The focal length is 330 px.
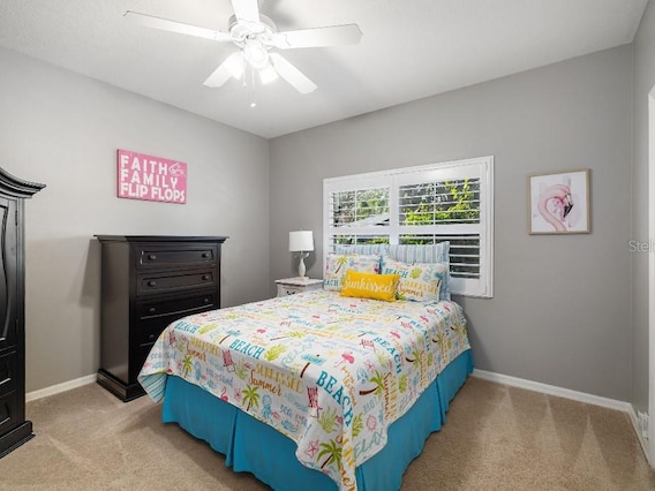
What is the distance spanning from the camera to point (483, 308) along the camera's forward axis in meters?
2.98

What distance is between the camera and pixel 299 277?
13.8ft

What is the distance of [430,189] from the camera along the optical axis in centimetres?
327

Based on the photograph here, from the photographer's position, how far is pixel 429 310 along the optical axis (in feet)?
8.20

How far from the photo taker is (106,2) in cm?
198

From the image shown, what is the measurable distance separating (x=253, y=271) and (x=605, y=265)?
363cm

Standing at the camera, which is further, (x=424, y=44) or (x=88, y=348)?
(x=88, y=348)

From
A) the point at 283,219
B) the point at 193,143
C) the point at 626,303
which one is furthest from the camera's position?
the point at 283,219

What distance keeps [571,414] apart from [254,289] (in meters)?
3.46

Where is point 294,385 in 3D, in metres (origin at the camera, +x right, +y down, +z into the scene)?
(-0.15, 0.62, 1.46)

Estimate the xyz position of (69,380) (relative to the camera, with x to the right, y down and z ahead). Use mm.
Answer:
(-2176, 1145, 2790)

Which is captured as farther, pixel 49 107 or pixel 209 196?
pixel 209 196

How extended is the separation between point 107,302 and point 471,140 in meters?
3.57

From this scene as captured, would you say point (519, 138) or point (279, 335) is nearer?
point (279, 335)

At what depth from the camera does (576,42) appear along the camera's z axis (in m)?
2.38

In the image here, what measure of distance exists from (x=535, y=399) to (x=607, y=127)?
84.1 inches

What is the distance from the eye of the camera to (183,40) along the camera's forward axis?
2.36 m

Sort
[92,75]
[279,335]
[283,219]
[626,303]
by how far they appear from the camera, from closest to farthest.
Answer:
[279,335] < [626,303] < [92,75] < [283,219]

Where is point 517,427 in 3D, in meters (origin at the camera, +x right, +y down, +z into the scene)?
(1.26, 1.21, 2.20)

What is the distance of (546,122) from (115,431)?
12.8 ft

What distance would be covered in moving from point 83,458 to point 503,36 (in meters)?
3.79

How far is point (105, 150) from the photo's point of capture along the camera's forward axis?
299 centimetres

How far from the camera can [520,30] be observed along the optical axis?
2.26m
